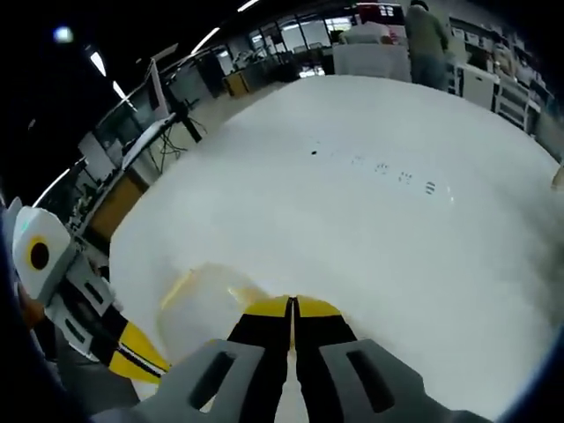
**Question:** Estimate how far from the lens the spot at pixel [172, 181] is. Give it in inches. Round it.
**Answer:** 19 inches

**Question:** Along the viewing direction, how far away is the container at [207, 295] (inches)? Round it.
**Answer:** 9 inches

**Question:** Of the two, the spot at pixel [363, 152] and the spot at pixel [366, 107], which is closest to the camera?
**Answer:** the spot at pixel [363, 152]

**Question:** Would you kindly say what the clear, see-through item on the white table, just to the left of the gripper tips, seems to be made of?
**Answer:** It seems to be made of clear plastic, though it is too blurry to be certain.

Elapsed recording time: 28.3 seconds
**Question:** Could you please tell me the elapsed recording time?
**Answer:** The elapsed recording time is 28.3 seconds.

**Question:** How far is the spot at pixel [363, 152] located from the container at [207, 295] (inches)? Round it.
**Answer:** 13 inches

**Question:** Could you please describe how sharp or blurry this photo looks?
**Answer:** The photo looks rather soft and blurry, with little fine detail.

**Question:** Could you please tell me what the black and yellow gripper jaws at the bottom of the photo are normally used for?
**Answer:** They are normally used for grasping and holding objects.

